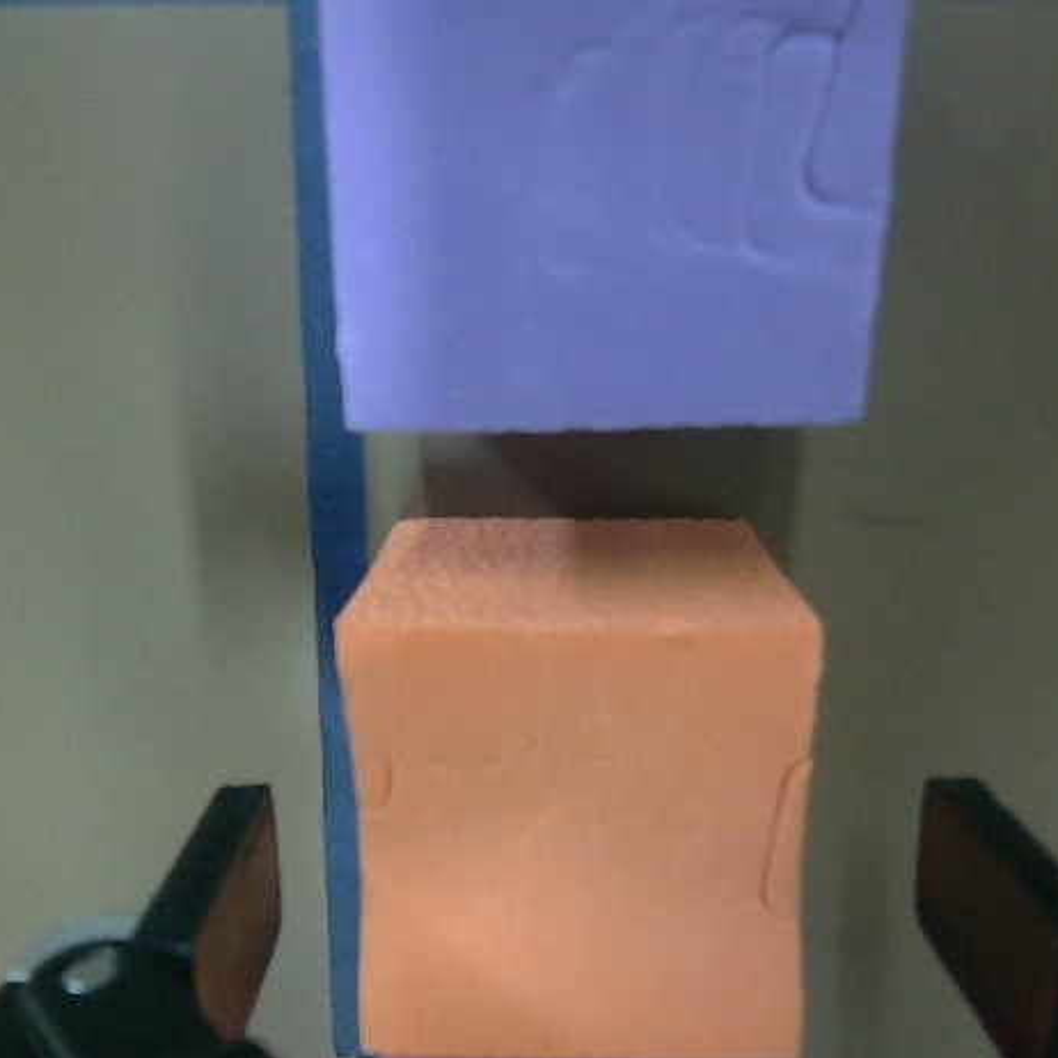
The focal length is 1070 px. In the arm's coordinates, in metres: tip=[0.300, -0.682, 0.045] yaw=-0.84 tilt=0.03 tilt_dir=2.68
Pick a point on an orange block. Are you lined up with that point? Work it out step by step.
Orange block: pixel (580, 699)
Spot straight below the gripper: (597, 806)
Gap right in the picture ≈ -0.002 m
Gap up in the picture ≈ 0.026 m
Picture right, in the arm's axes = (cos(yaw), sin(yaw)) = (cos(-0.84), sin(-0.84)) = (0.667, -0.745)
Picture up, in the arm's axes = (-sin(yaw), cos(yaw)) = (0.745, 0.667)
Move = gap right × picture right + gap up × picture up = -0.002 × (0.667, -0.745) + 0.026 × (0.745, 0.667) = (0.018, 0.019) m
Target = tip + move = (0.300, -0.682) + (0.018, 0.019) = (0.318, -0.663) m
Length of the move = √(0.018² + 0.019²) = 0.026 m
Lined up (within 0.02 m)? 0.026 ≥ 0.02, so no
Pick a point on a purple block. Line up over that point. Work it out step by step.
Purple block: pixel (610, 207)
Spot straight below the gripper: (597, 806)
Gap right in the picture ≈ 0.002 m
Gap up in the picture ≈ 0.083 m
Picture right, in the arm's axes = (cos(yaw), sin(yaw)) = (cos(-0.84), sin(-0.84)) = (0.667, -0.745)
Picture up, in the arm's axes = (-sin(yaw), cos(yaw)) = (0.745, 0.667)
Move = gap right × picture right + gap up × picture up = 0.002 × (0.667, -0.745) + 0.083 × (0.745, 0.667) = (0.063, 0.054) m
Target = tip + move = (0.300, -0.682) + (0.063, 0.054) = (0.363, -0.628) m
Length of the move = √(0.063² + 0.054²) = 0.083 m
Lined up already (within 0.02 m)? 0.083 ≥ 0.02, so no
